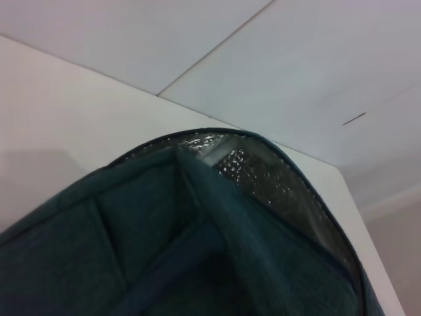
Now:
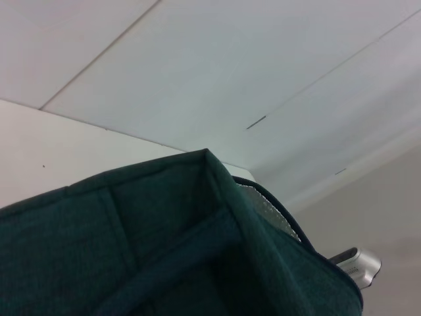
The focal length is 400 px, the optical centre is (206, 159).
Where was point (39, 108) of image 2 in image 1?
[156, 94]
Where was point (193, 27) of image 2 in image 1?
[305, 21]
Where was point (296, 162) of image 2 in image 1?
[390, 164]
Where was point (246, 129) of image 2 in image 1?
[342, 125]
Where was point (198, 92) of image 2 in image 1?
[300, 85]
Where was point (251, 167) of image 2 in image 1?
[341, 165]
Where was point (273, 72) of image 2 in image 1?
[380, 68]
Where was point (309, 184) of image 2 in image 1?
[401, 187]
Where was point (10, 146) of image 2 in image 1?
[132, 127]
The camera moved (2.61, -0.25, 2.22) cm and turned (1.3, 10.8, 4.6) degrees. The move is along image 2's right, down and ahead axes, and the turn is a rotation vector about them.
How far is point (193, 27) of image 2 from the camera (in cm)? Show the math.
Match in image 1: (305, 21)
Lens distortion: small
Corrected for the turn = (305, 21) rotated by (-1.3, -10.8, -4.6) degrees = (217, 30)
Shift in x = 217 − 193 = 24 px
Pixels from centre = 217 − 206 = 11 px
Depth = (focal length × move right − pixels from centre × move ahead) / shift = (400 × 2.61 − 11 × 2.22) / 24 = (1044 − 24.42) / 24 = 1019.58 / 24 = 42.5 cm
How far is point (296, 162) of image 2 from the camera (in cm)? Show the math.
Match in image 1: (390, 164)
Lens distortion: small
Corrected for the turn = (390, 164) rotated by (-1.3, -10.8, -4.6) degrees = (305, 162)
Shift in x = 305 − 296 = 9 px, too small to triangulate
Depth ≈ 105.7 cm
